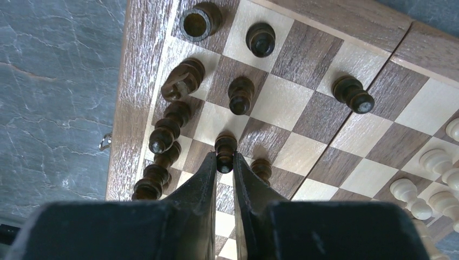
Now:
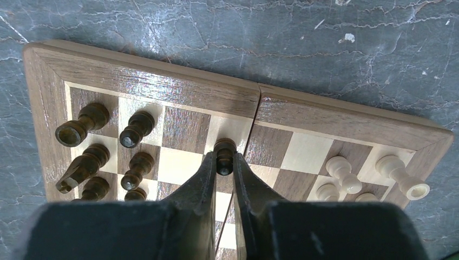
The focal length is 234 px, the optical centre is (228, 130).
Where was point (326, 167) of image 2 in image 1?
[448, 128]
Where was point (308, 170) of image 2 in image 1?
[424, 128]
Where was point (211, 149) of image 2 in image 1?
[326, 87]
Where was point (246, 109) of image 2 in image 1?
[388, 39]
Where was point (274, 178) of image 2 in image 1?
[382, 132]
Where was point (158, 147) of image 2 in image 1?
[266, 74]
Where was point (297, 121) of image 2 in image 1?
[441, 64]
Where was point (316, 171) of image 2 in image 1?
[432, 131]
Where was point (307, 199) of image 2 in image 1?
[407, 163]
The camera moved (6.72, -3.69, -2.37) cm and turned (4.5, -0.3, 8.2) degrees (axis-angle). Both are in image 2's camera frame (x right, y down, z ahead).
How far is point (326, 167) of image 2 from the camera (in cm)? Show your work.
In image 1: (448, 128)
Lens distortion: small
With the camera's turn undone = (448, 128) rotated by (-4.5, 0.3, -8.2) degrees = (448, 115)
Shift in x = 448 − 326 = 122 px
Pixels from centre = 448 − 228 = 220 px
Depth = (focal length × move right − pixels from centre × move ahead) ÷ shift = (234 × 6.72 − 220 × (-2.37)) ÷ 122 = (1572.48 − (-521.4)) ÷ 122 = 2093.88 ÷ 122 = 17.2 cm
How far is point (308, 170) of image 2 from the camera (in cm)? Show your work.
In image 1: (424, 128)
Lens distortion: small
With the camera's turn undone = (424, 128) rotated by (-4.5, 0.3, -8.2) degrees = (425, 118)
Shift in x = 425 − 308 = 117 px
Pixels from centre = 425 − 228 = 197 px
Depth = (focal length × move right − pixels from centre × move ahead) ÷ shift = (234 × 6.72 − 197 × (-2.37)) ÷ 117 = (1572.48 − (-466.89)) ÷ 117 = 2039.37 ÷ 117 = 17.4 cm
